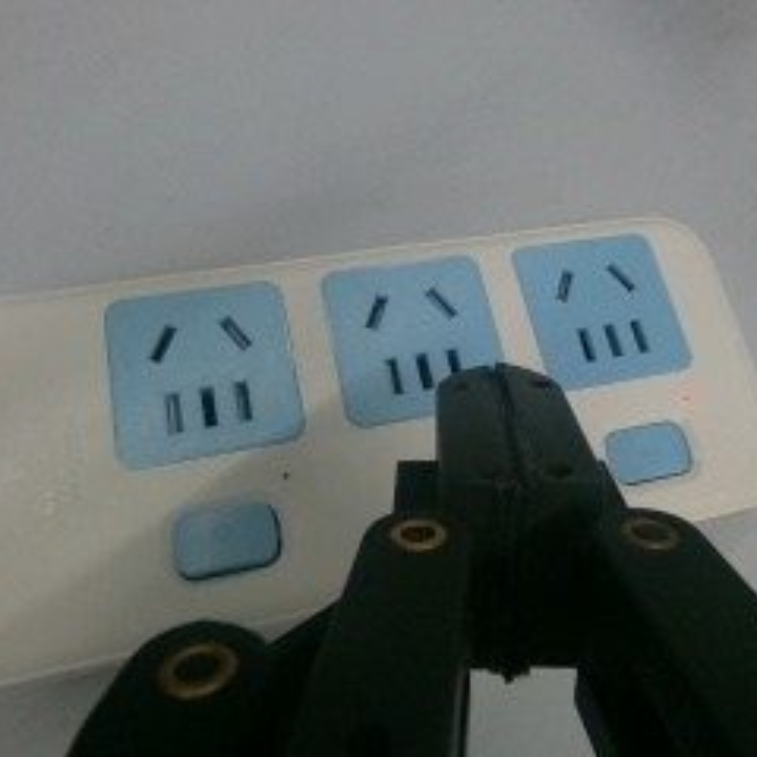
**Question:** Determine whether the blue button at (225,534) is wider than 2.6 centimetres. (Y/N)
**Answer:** N

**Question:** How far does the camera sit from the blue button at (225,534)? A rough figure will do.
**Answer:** 12 centimetres

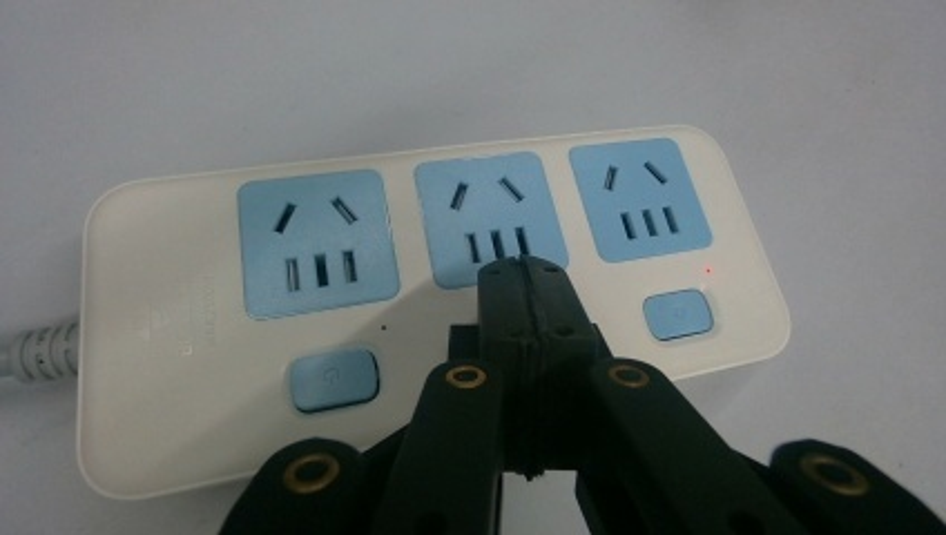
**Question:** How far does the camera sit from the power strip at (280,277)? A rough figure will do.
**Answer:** 11 centimetres

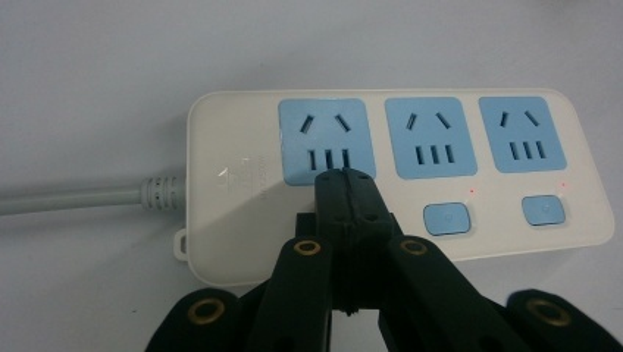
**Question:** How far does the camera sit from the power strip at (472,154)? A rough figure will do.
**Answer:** 13 centimetres

